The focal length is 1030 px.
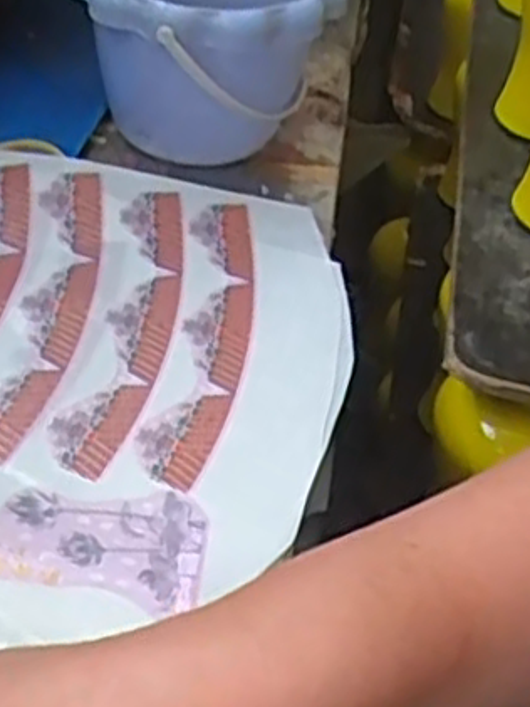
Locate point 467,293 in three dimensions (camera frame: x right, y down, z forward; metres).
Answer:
(0.133, -0.040, 0.696)

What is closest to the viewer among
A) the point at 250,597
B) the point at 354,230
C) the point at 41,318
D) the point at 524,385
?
the point at 250,597

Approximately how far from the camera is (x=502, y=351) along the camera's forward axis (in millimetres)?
664

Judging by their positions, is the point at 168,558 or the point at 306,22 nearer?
the point at 168,558

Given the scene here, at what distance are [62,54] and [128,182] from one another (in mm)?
150

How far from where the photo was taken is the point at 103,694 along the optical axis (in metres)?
0.236

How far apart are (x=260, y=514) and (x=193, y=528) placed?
1.21 inches

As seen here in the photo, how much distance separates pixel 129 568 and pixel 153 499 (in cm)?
4.6

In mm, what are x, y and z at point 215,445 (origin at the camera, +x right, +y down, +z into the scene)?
(-23, 43, 478)

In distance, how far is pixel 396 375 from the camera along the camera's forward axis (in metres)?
1.059

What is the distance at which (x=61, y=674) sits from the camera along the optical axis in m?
0.245

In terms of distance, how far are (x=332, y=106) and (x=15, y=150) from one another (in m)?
0.222

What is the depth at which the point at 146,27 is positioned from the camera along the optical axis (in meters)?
0.535

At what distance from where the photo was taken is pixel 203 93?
56.4cm

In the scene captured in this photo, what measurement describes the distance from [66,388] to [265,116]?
0.691 feet

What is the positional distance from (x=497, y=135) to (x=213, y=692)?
27.39 inches

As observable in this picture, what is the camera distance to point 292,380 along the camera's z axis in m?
0.514

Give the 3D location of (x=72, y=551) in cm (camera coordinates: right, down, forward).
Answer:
(-7.7, 7.9, 40.8)

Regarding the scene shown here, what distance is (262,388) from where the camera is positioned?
1.663ft

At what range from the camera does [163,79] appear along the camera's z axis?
1.855ft

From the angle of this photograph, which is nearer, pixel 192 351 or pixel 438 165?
pixel 192 351

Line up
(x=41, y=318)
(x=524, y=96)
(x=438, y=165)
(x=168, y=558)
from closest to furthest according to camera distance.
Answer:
(x=168, y=558), (x=41, y=318), (x=524, y=96), (x=438, y=165)

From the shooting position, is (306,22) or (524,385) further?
(524,385)
